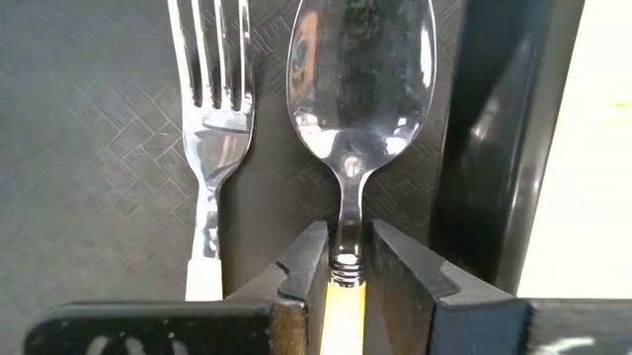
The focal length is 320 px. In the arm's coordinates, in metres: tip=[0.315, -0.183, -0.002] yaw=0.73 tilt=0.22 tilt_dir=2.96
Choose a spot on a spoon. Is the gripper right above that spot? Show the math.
Spoon: pixel (360, 90)
Going straight down, the gripper lands at: (352, 233)
Offset right in the image ~ 0.002 m
Offset up in the image ~ 0.046 m
Image right, in the arm's axes = (cos(yaw), sin(yaw)) = (cos(0.73), sin(0.73)) = (0.745, 0.667)
Image up, in the arm's axes = (-sin(yaw), cos(yaw)) = (-0.667, 0.745)
Move = offset right * image right + offset up * image up = 0.002 * (0.745, 0.667) + 0.046 * (-0.667, 0.745) = (-0.029, 0.036) m
New position = tip + move = (0.315, -0.183) + (-0.029, 0.036) = (0.286, -0.147) m
Distance to move = sqrt((-0.029)**2 + 0.036**2) = 0.046 m
Lined up (within 0.02 m)? 0.046 >= 0.02, so no
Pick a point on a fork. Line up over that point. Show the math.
Fork: pixel (212, 109)
Going straight down, the gripper lands at: (352, 233)
Offset right in the image ~ -0.045 m
Offset up in the image ~ 0.041 m
Image right, in the arm's axes = (cos(yaw), sin(yaw)) = (cos(0.73), sin(0.73)) = (0.745, 0.667)
Image up, in the arm's axes = (-sin(yaw), cos(yaw)) = (-0.667, 0.745)
Move = offset right * image right + offset up * image up = -0.045 * (0.745, 0.667) + 0.041 * (-0.667, 0.745) = (-0.061, 0.001) m
New position = tip + move = (0.315, -0.183) + (-0.061, 0.001) = (0.254, -0.182) m
Distance to move = sqrt((-0.061)**2 + 0.001**2) = 0.061 m
Lined up to begin with (within 0.02 m)? 0.061 >= 0.02, so no
